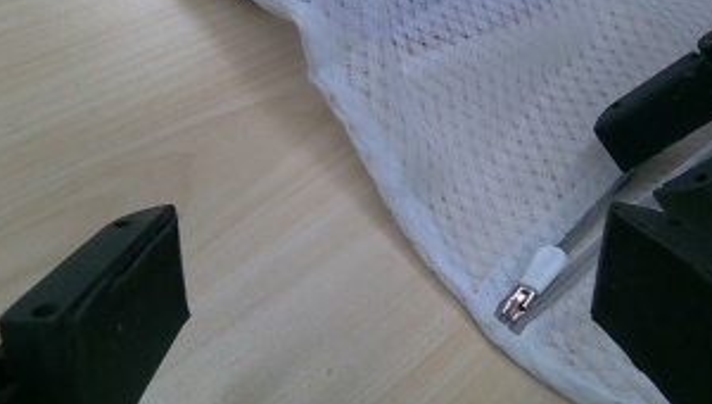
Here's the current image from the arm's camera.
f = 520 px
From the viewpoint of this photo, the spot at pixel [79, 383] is 64 mm away.
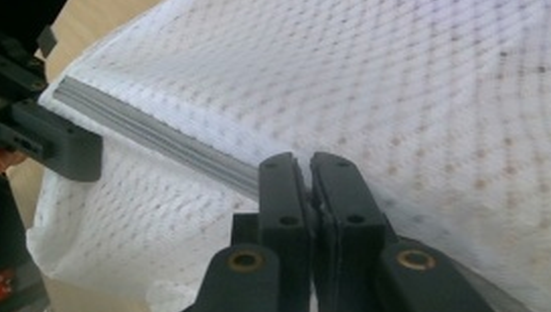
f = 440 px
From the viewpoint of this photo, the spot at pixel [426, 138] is 129 mm away.
